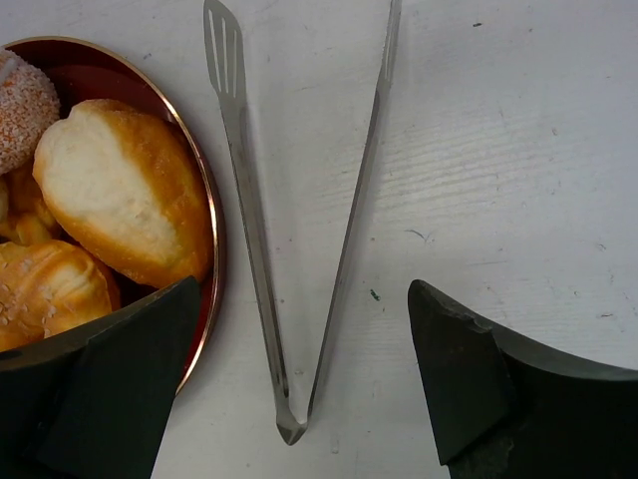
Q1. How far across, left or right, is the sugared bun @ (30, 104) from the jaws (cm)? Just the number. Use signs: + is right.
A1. -18.5

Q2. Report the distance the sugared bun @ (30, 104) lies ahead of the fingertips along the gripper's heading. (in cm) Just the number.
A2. 15.0

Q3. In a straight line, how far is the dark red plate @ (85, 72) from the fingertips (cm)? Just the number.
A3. 27.1

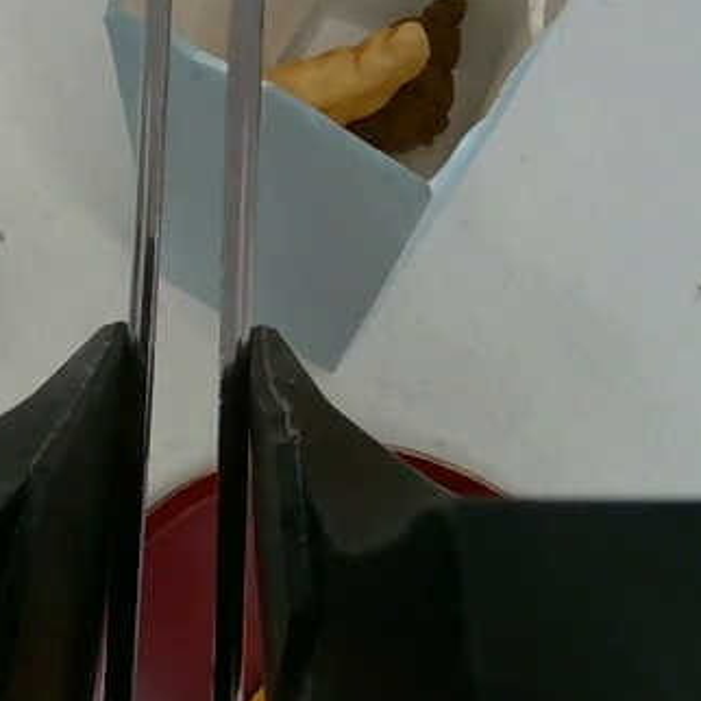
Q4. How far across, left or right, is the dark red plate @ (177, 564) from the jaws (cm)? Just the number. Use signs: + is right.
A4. -1.9

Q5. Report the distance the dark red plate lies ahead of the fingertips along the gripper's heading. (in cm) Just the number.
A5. 7.0

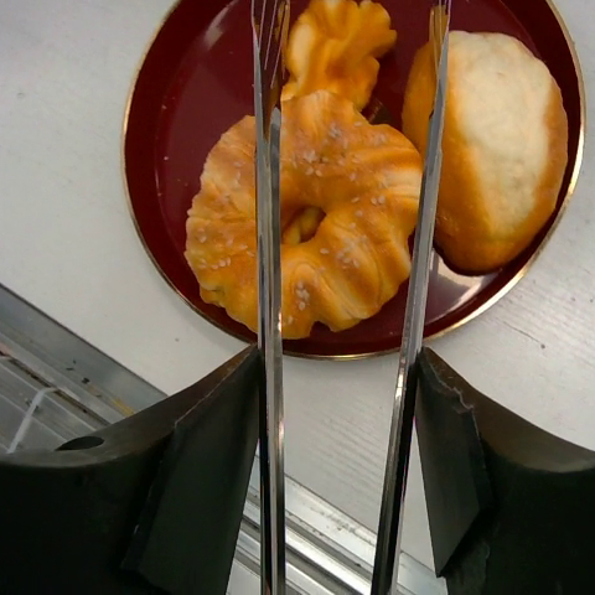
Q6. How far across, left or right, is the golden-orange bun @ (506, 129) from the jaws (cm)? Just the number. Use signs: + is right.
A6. +8.3

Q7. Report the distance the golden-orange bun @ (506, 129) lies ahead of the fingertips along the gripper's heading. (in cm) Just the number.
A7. 15.2

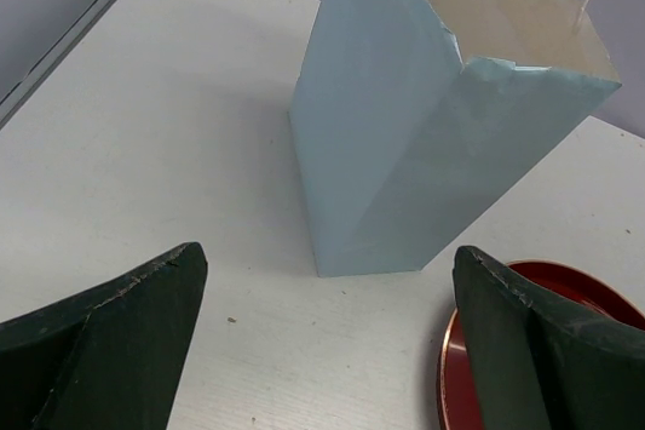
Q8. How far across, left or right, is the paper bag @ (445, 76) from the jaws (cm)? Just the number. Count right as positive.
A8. +5.9

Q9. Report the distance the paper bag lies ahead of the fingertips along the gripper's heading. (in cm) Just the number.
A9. 13.2

